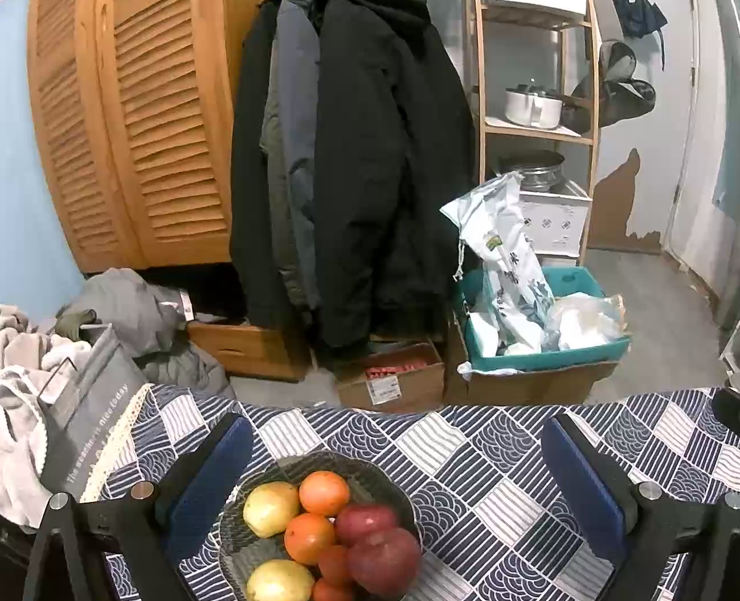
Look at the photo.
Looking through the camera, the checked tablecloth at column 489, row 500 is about 363 mm away.
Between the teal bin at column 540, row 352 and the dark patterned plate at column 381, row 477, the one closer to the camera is the dark patterned plate.
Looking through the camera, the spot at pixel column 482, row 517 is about 343 mm away.
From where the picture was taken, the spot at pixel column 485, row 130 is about 698 mm away.
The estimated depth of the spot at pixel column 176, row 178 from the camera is 683 mm.
